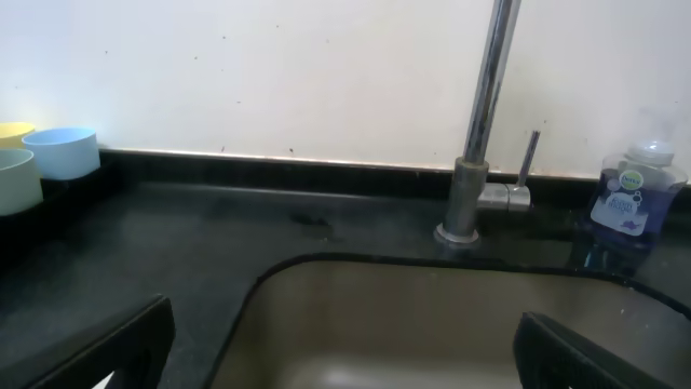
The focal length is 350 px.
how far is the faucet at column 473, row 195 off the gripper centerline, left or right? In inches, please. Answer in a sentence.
The left-right offset of the faucet at column 473, row 195 with respect to the end effector is 5.5 in to the right.
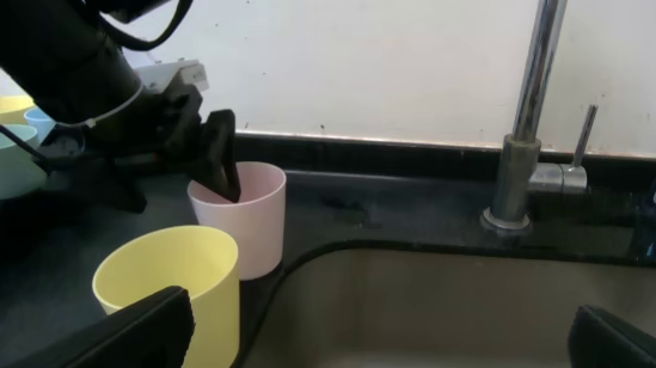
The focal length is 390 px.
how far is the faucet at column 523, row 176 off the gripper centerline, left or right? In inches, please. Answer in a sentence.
The left-right offset of the faucet at column 523, row 176 with respect to the end effector is 5.5 in to the right.
